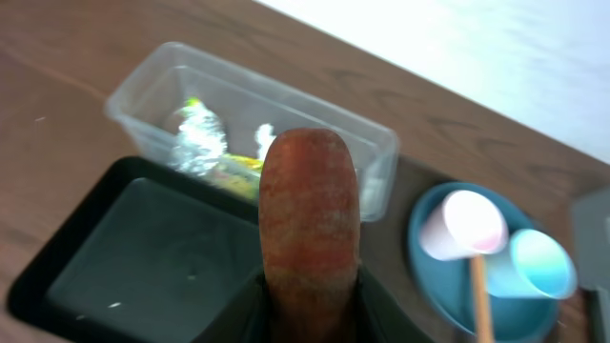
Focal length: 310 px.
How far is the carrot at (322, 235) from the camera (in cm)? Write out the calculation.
True size ≈ 2.7 cm
Edge pixels: (260, 235), (358, 235)
Size in the image = 358 - 260 = 98 px
Distance from the camera = focal length · true size / size in the image = 310 · 2.7 / 98 = 8.5 cm
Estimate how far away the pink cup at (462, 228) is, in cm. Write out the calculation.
True size ≈ 7.9 cm
Edge pixels: (458, 190), (466, 257)
Size in the image = √((466 - 458)² + (257 - 190)²) = 67 px
Distance from the camera = focal length · true size / size in the image = 310 · 7.9 / 67 = 36.6 cm
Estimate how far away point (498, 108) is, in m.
0.598
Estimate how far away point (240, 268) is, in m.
0.365
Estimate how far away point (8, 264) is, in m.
0.320
